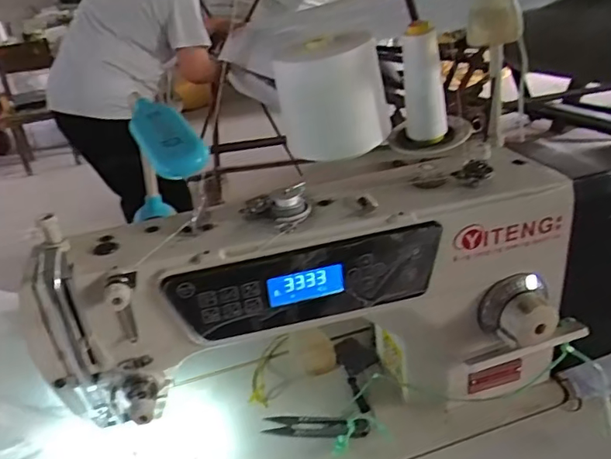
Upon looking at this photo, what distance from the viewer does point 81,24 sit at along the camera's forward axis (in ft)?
4.812

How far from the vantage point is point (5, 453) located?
0.422 metres

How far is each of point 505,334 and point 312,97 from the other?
420mm

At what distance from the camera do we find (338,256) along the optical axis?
39.6 centimetres

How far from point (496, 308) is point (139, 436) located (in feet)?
1.102

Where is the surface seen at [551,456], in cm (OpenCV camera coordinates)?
(20.7, 19.0, 45.4)

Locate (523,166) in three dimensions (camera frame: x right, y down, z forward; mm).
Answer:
(182, -53, 452)

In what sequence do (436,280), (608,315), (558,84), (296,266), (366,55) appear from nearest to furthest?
(296,266), (436,280), (608,315), (366,55), (558,84)

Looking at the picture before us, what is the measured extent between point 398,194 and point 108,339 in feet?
0.790

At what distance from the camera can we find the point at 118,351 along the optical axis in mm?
389

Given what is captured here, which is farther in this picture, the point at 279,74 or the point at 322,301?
the point at 279,74

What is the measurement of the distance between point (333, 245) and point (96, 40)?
129.2 centimetres

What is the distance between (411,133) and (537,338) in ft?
1.243

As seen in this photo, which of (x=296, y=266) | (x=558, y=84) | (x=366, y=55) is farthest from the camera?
(x=558, y=84)

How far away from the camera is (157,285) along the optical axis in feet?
1.222

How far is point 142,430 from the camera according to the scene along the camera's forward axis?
502mm

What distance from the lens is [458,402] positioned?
48.3 cm

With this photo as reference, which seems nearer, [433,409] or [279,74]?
[433,409]

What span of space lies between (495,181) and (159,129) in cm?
26.6

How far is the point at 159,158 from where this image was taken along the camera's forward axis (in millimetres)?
264

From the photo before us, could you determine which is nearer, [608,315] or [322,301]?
[322,301]

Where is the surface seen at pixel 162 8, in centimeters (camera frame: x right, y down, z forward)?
(-38.3, -59.2, 144.8)

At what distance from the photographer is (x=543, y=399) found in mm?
491
